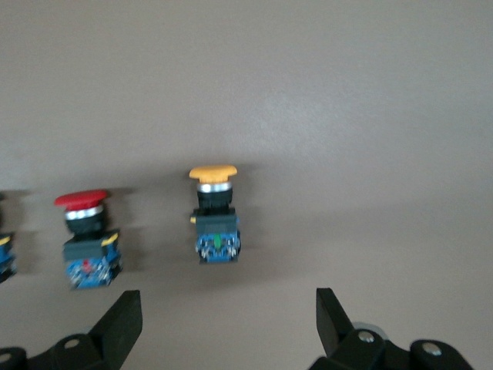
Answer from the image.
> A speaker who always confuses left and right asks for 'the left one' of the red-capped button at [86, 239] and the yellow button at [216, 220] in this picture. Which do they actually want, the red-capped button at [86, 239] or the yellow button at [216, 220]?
the yellow button
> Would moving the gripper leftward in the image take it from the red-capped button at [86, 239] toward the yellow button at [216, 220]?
no
